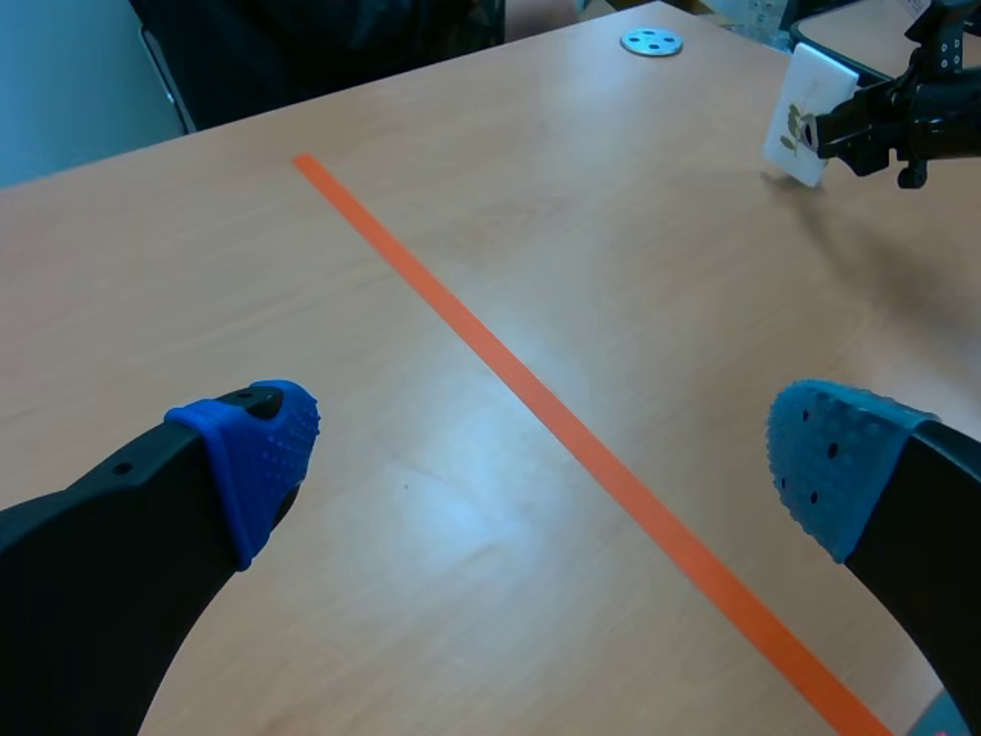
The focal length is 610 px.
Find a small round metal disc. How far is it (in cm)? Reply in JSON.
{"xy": [649, 42], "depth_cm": 66.5}
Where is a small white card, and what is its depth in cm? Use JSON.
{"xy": [819, 83], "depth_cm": 47.2}
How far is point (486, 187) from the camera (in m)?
0.50
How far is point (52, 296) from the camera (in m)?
0.41
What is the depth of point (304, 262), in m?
0.44
